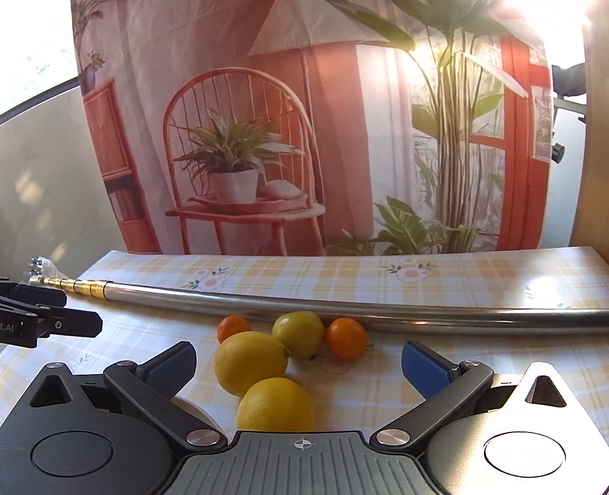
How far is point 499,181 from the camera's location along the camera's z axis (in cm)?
54.4

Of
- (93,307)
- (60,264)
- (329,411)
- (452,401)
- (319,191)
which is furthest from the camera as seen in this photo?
(60,264)

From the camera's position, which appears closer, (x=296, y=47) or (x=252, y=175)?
(x=296, y=47)

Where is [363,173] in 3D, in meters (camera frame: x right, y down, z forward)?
(0.122, -0.155, 0.657)

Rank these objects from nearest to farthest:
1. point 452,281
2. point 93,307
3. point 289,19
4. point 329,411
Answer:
point 329,411 → point 452,281 → point 93,307 → point 289,19

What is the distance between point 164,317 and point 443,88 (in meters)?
0.596

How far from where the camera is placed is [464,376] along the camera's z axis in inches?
3.06

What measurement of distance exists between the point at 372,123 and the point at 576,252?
44.1 centimetres

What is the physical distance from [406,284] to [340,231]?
15.17 inches

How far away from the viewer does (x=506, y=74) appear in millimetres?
448

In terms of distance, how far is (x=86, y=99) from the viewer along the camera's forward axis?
0.763m

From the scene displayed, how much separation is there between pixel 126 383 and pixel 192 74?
75.7 cm

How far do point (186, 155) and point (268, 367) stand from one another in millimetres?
682

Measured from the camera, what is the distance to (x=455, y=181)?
0.586m

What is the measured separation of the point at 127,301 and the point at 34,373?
0.579 ft

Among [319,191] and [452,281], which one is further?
[319,191]

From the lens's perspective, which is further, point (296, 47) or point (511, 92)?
point (296, 47)

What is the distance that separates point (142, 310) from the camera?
390 millimetres

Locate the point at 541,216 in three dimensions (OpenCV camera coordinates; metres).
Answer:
(0.492, -0.073, 0.535)

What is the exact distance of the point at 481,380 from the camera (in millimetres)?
73

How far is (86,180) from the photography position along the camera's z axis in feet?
3.430

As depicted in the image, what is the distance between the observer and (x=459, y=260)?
403 millimetres

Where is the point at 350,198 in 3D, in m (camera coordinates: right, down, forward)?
(0.101, -0.108, 0.697)
